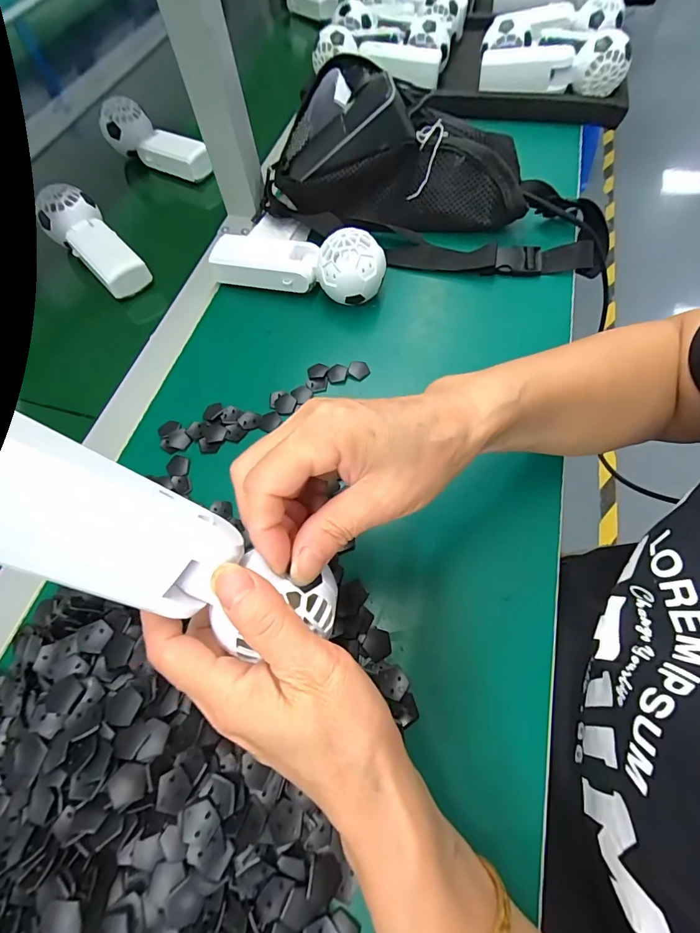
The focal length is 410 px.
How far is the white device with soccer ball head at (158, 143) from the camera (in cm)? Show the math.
Endpoints: (100, 109), (210, 176)
Real size ~ 16.6 cm
Size in pixels = sqrt((210 - 100)**2 + (176 - 109)**2) = 129 px
Distance = focal length * real size / size in pixels = 410 * 16.6 / 129 = 52.8 cm
